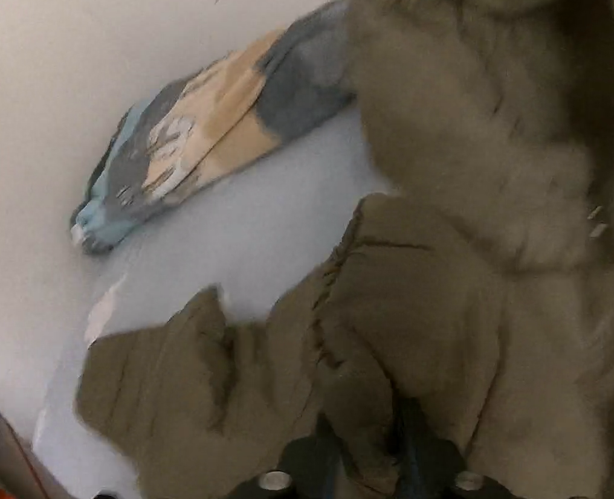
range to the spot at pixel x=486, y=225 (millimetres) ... 201
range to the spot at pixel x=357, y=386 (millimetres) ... 105
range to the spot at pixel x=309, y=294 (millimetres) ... 283
